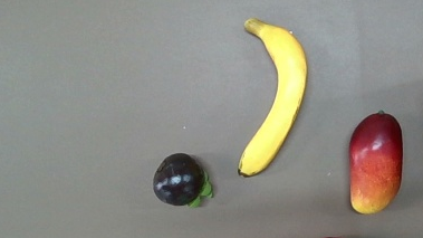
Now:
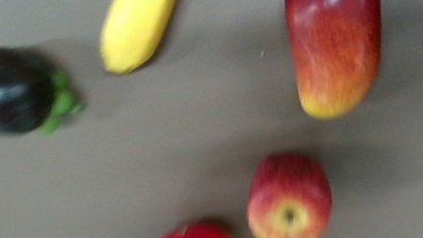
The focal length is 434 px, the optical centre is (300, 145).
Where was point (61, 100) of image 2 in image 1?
[206, 188]
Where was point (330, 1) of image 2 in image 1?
[376, 146]
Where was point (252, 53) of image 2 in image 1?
[323, 172]
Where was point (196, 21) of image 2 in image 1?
[293, 151]
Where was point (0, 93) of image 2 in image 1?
[180, 178]
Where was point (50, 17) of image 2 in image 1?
[209, 140]
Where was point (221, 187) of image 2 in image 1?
out of view
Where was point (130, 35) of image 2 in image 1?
[260, 153]
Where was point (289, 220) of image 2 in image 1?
out of view
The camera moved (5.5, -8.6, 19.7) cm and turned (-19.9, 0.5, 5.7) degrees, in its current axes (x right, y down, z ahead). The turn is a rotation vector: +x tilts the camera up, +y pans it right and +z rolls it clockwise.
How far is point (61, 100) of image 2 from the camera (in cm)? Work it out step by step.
In image 1: (206, 188)
Lens distortion: small
With the camera's turn undone = (206, 188) rotated by (19.9, -0.5, -5.7) degrees = (197, 45)
Parallax in x = 197 - 61 = 136 px
Pixels from centre = 197 - 300 = -103 px
Depth = (focal length * move right - pixels from centre * move ahead) / parallax = (434 * 5.5 - (-103) * 19.7) / 136 = (2387 - (-2029.1)) / 136 = 4416.1 / 136 = 32.5 cm
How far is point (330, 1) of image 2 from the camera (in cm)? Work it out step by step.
In image 1: (376, 146)
Lens distortion: small
With the camera's turn undone = (376, 146) rotated by (19.9, -0.5, -5.7) degrees = (369, -19)
Parallax in x = 369 - 330 = 39 px
Pixels from centre = 369 - 300 = 69 px
Depth = (focal length * move right - pixels from centre * move ahead) / parallax = (434 * 5.5 - 69 * 19.7) / 39 = (2387 - 1359.3) / 39 = 1027.7 / 39 = 26.4 cm
